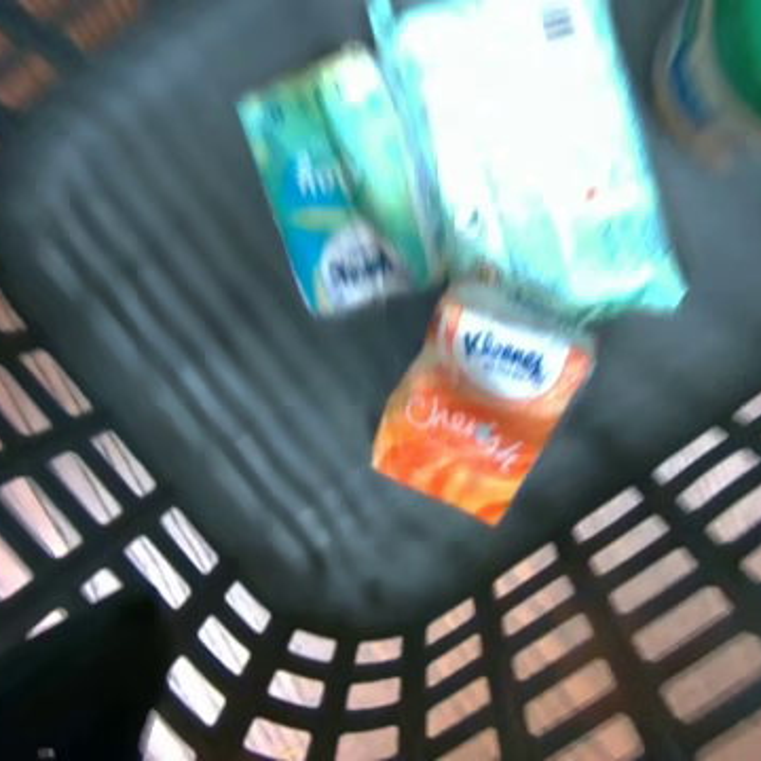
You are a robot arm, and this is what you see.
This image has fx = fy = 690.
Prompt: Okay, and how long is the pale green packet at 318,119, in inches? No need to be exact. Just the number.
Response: 3

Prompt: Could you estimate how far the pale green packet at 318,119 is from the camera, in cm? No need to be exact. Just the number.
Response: 22

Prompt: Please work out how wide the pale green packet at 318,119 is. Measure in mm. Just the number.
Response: 49

